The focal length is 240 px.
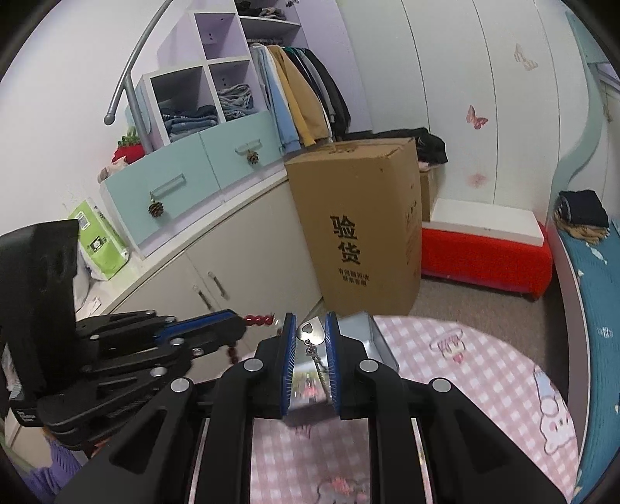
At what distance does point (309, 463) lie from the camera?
0.653 ft

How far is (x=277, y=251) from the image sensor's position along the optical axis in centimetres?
98.3

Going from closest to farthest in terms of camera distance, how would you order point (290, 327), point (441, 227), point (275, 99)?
point (290, 327) → point (275, 99) → point (441, 227)

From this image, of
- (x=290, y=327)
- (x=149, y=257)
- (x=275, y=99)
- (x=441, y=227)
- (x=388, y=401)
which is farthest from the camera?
(x=441, y=227)

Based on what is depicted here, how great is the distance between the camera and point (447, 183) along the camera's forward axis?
1.190 m

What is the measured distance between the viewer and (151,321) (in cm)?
14.4

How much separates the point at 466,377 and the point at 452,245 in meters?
0.972

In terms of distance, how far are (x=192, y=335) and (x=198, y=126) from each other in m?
0.844

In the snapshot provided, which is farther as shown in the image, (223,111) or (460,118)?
(460,118)

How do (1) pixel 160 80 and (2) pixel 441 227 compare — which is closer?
(1) pixel 160 80

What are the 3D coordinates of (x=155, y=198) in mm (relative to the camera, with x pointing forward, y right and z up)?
(630, -495, 196)

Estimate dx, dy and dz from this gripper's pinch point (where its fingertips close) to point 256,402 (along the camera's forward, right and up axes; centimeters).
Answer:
(-6.2, -1.9, -1.0)

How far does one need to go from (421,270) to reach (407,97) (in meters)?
0.969

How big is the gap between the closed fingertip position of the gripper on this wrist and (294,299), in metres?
1.010

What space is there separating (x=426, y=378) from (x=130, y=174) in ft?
2.814

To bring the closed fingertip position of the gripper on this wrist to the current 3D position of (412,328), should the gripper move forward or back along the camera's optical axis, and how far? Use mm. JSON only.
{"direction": "forward", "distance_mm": 187}

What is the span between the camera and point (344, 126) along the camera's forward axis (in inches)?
46.25

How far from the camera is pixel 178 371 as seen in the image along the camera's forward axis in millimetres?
97

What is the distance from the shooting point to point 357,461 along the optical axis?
0.189 metres

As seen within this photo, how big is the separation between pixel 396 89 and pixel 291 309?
1.300 metres

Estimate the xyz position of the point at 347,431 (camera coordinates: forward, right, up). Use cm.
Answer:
(22.4, 4.2, -19.9)

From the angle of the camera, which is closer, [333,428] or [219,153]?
[333,428]

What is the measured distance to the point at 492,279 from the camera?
0.980 metres

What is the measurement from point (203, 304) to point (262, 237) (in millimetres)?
340

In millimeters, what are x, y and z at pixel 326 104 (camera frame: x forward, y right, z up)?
(1043, 81, 798)

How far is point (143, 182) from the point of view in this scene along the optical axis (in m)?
0.583

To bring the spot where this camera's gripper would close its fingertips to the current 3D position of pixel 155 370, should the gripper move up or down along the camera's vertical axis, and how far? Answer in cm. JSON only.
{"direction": "down", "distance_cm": 1.7}
